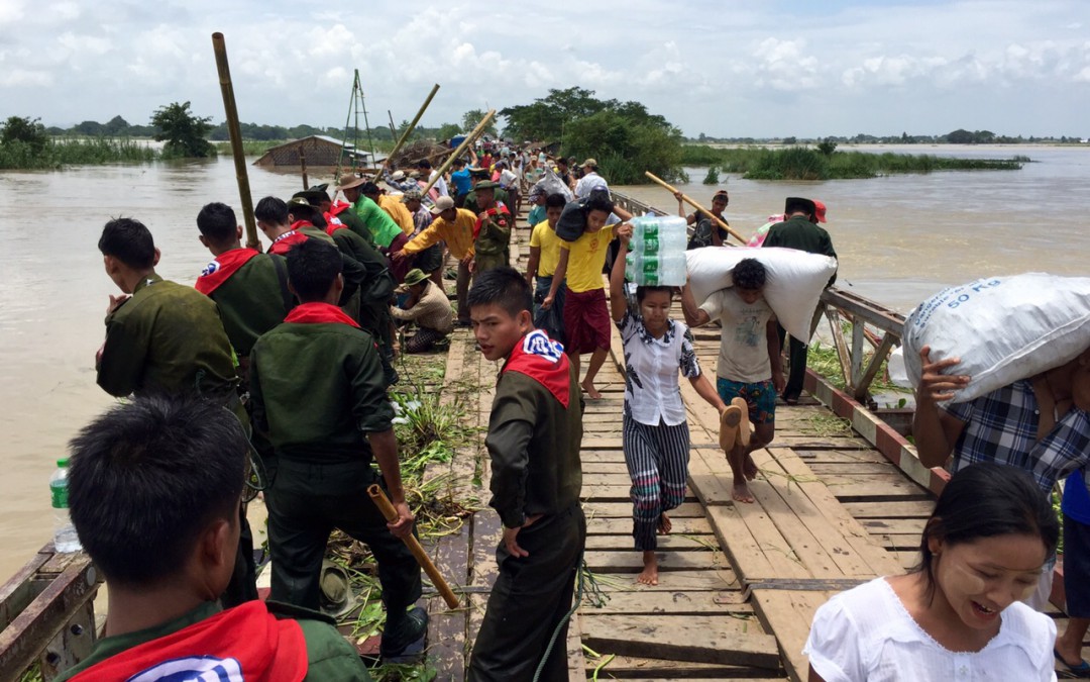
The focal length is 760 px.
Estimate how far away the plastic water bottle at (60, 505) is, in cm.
309.8
